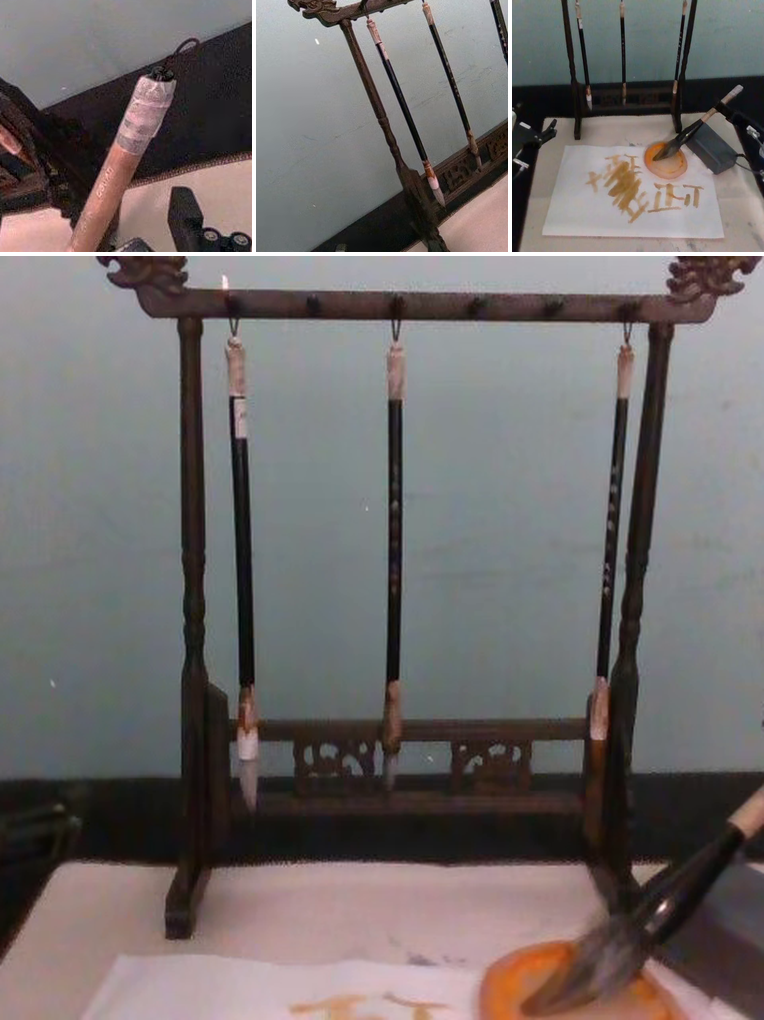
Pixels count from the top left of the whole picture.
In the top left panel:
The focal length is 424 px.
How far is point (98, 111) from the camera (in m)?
0.456
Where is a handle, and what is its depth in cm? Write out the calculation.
Position in the image: (122, 151)
Edge pixels: (83, 210), (108, 221)
Apparent span = sqrt((108 - 83)^2 + (221 - 210)^2) = 27 px
Real span ≈ 1.2 cm
Depth = focal length * real span / apparent span = 424 * 1.2 / 27 = 18.8 cm
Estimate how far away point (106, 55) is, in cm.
46.6
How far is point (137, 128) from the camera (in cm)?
17.1
